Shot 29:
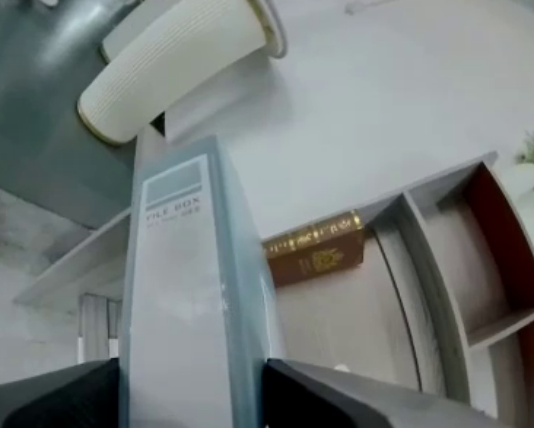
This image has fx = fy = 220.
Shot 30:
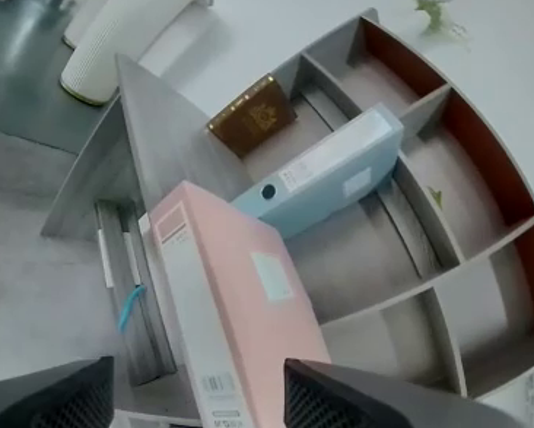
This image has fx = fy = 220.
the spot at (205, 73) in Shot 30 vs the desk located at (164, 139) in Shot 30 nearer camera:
The desk located at (164, 139) in Shot 30
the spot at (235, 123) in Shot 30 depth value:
624 mm
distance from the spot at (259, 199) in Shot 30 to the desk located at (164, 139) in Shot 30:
192 mm
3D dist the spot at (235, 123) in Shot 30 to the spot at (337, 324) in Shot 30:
564 mm
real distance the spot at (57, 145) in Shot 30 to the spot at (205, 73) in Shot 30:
705 mm
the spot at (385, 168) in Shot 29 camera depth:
627 mm
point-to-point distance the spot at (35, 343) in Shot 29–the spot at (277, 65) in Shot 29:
1508 mm
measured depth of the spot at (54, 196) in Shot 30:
669 mm
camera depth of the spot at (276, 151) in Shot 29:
783 mm
